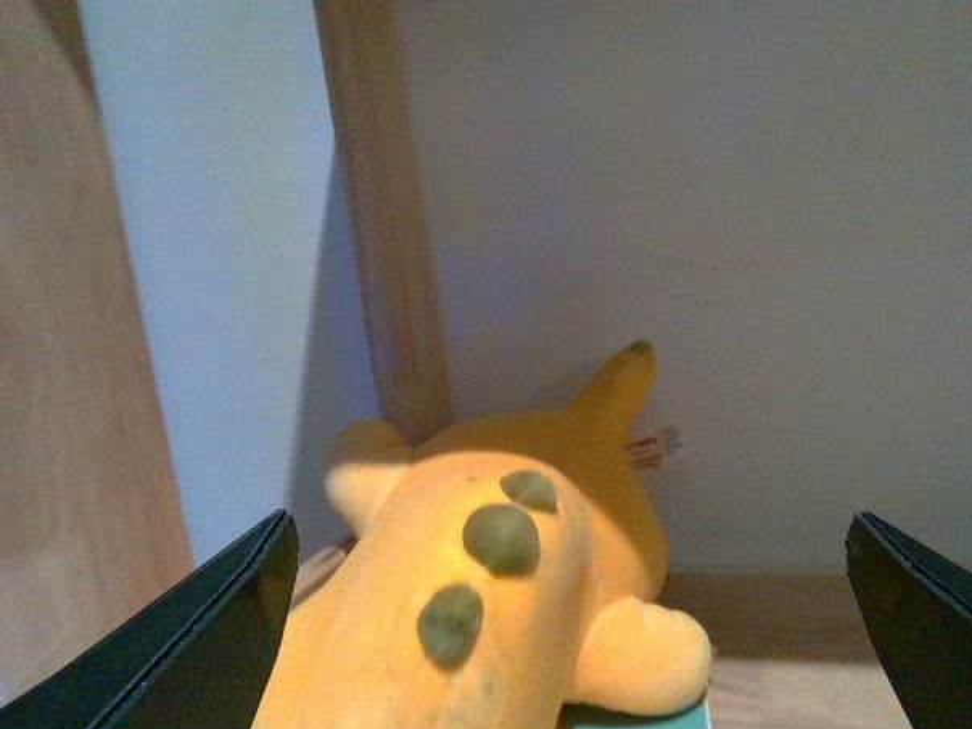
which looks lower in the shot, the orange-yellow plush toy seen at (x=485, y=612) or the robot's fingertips In the shot, the orange-yellow plush toy seen at (x=485, y=612) appears lower than the robot's fingertips.
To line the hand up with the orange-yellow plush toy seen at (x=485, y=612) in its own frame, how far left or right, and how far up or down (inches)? To line the gripper up with the orange-yellow plush toy seen at (x=485, y=612) in its own frame, it should move 0.7in left and 2.9in down.
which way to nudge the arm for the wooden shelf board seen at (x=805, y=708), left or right That's right.
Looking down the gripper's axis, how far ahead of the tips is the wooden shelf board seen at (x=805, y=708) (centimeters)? Estimated 8.7cm.
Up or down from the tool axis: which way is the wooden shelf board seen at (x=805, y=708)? For pointing at the wooden shelf board seen at (x=805, y=708), the required vertical shift in the gripper frame is down.
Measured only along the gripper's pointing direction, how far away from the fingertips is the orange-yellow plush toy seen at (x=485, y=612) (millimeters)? Something like 50mm.
